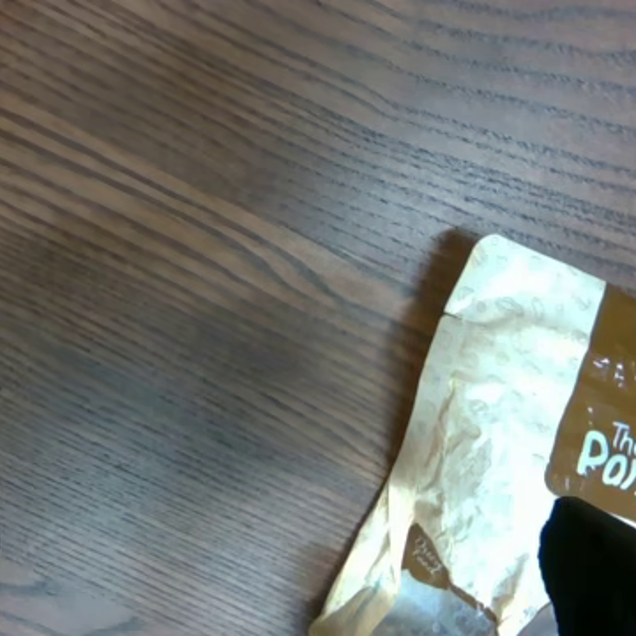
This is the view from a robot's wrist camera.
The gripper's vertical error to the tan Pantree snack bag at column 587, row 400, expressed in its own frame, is 1.0in down.
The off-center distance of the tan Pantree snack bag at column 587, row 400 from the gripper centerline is 3.9in right.
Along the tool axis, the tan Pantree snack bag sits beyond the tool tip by 2.9in.
